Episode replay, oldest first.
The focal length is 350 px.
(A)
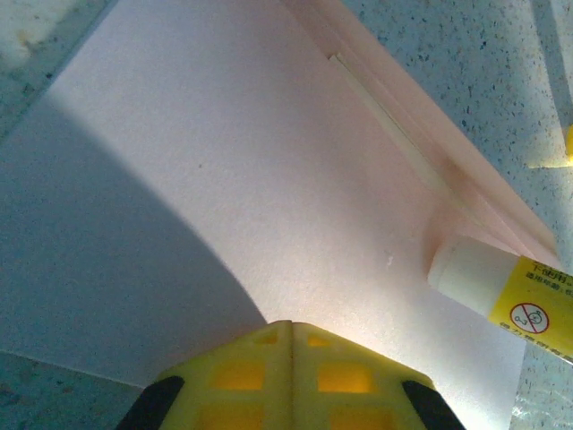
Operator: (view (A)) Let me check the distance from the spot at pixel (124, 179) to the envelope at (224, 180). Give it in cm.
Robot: 2.3
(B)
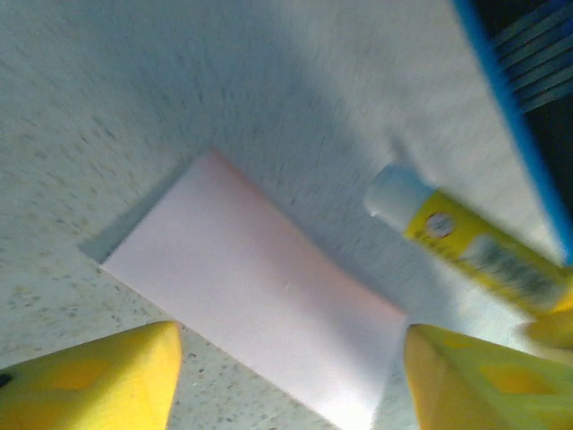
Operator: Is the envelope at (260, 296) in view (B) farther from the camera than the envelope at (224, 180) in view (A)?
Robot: yes
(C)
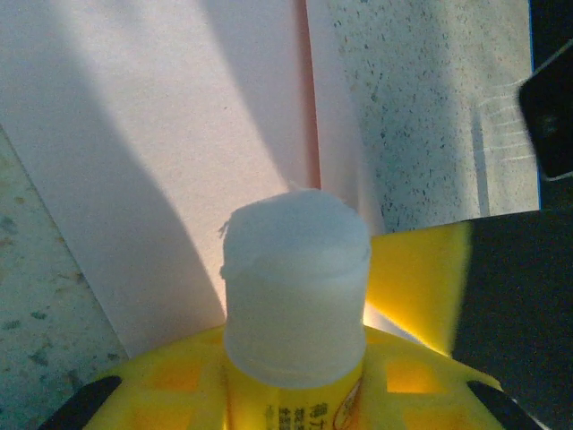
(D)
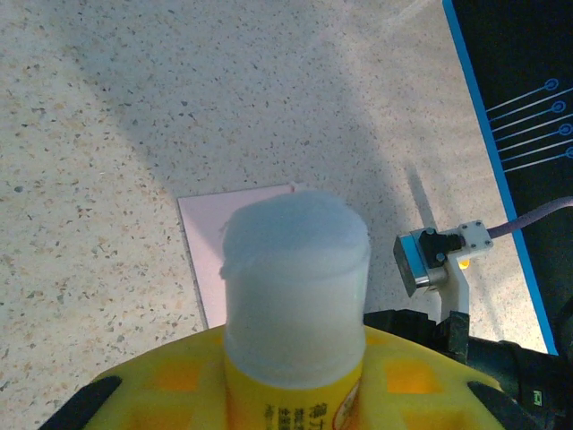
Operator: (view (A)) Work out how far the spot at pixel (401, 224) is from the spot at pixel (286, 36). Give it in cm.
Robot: 7.3
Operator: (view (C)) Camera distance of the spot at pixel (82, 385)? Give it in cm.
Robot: 7.3
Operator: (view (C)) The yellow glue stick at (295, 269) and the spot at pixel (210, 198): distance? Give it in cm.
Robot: 5.5
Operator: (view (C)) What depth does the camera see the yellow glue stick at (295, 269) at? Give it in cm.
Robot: 4.7
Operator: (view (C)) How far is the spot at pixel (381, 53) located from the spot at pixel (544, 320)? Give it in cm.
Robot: 13.2
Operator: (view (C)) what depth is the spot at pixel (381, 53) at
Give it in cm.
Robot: 16.6
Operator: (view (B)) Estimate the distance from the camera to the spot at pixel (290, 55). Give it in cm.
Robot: 30.9
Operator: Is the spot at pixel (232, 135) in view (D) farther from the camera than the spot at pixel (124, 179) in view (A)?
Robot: yes
